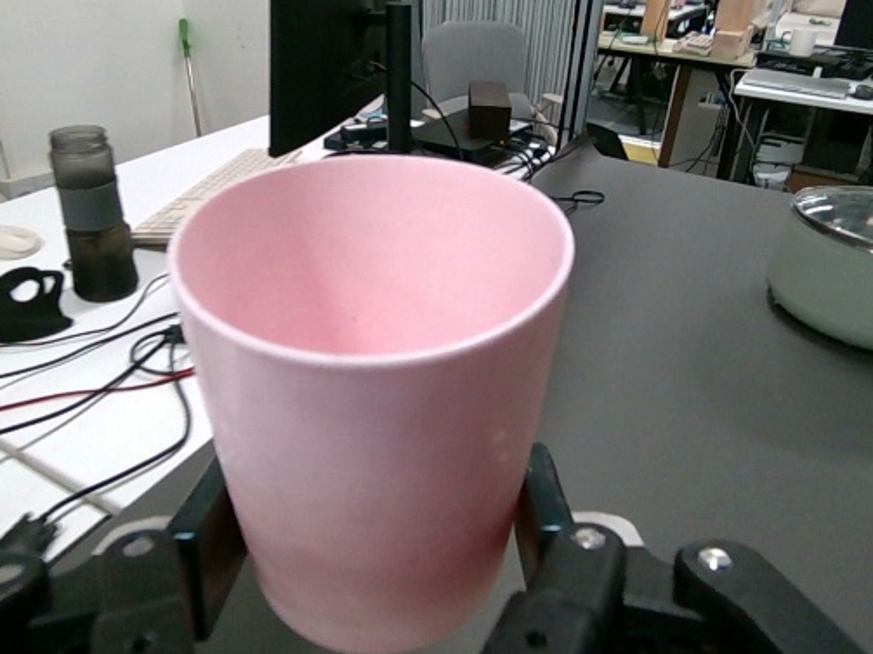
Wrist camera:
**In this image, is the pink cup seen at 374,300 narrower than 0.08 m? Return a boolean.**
true

